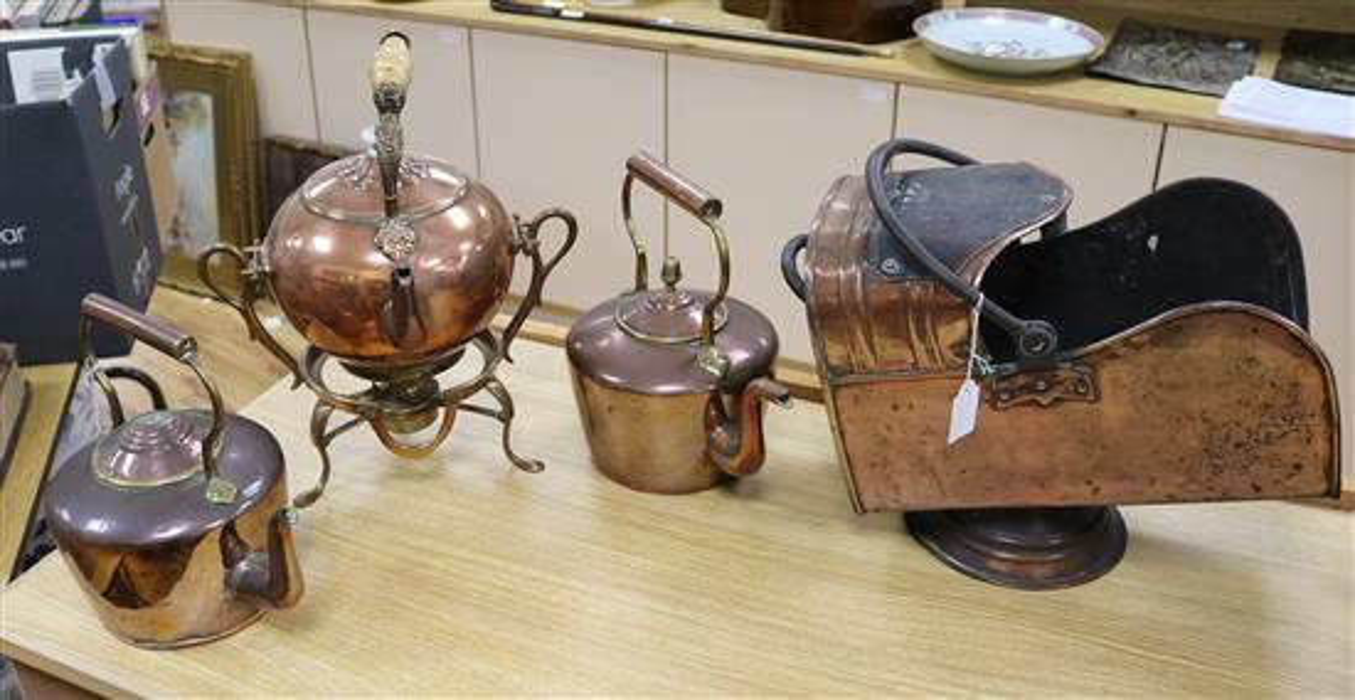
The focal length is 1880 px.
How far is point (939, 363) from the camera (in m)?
1.536
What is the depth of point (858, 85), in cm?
289.0
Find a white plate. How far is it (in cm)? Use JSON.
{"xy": [1008, 40], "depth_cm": 294.3}
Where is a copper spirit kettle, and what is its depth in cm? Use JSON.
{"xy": [392, 284], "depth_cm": 150.6}
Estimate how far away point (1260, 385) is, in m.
1.469
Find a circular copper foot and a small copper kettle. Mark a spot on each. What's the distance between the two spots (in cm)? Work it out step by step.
Circular copper foot: pixel (1023, 543), depth ≈ 161.1 cm
Small copper kettle: pixel (173, 506), depth ≈ 147.5 cm
Gap across the image ≈ 69.4 cm
Depth gap = 161.1 - 147.5 = 13.6 cm
Straight-line distance = √(gap across the image² + depth gap²) = √(69.4² + 13.6²) = 70.7 cm
